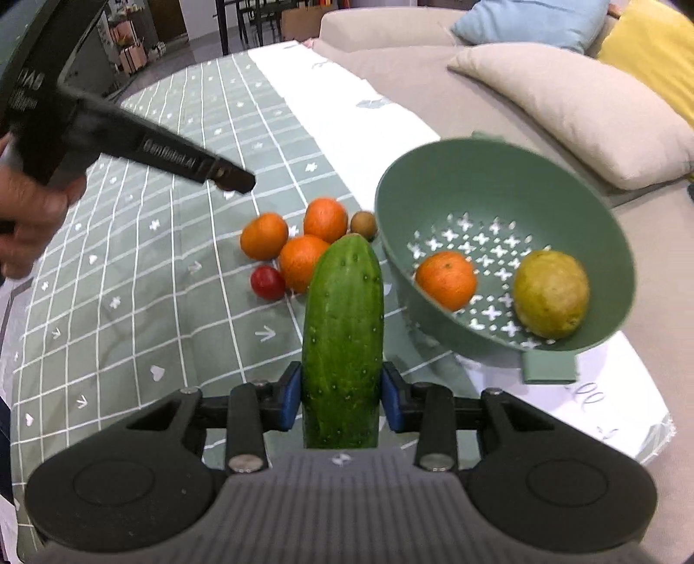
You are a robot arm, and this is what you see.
Ranked by vertical place in the image, with rank 1 nearest the top edge, which of the brown kiwi or the green cucumber has the lower-numbered rank?
The brown kiwi

After turning this image 90 degrees to the right, is the green grid cloth at (143,278) in the top or bottom half?
Top

If a divider is placed between the green colander and the yellow-green fruit at (551,293), on which side of it in the image does the green colander end up, right or left?
Left

When a scanner sweeps this picture from top to bottom, does it reach the yellow-green fruit at (551,293) earlier than the green colander?
No

In a mirrored copy of this image, which would be further right, the yellow-green fruit at (551,293) or the green cucumber?
The green cucumber

After rotating the picture half a turn, is the green colander on the left or right of the red tomato at (268,282)?
Left

